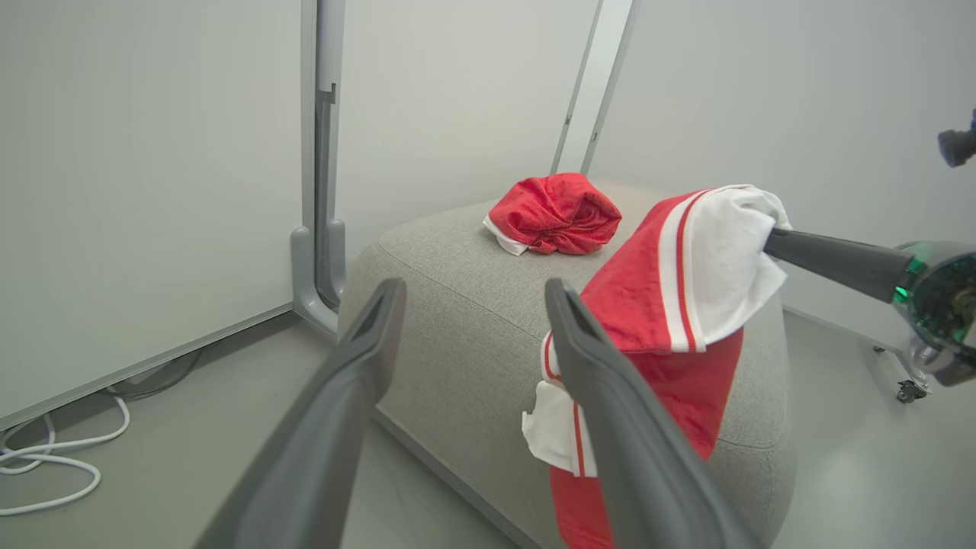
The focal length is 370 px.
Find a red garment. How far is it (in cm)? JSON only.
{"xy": [553, 214], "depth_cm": 47.5}
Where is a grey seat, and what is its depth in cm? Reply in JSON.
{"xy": [476, 326], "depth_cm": 40.1}
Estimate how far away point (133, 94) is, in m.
0.429
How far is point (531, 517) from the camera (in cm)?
39.5
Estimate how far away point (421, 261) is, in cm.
46.7
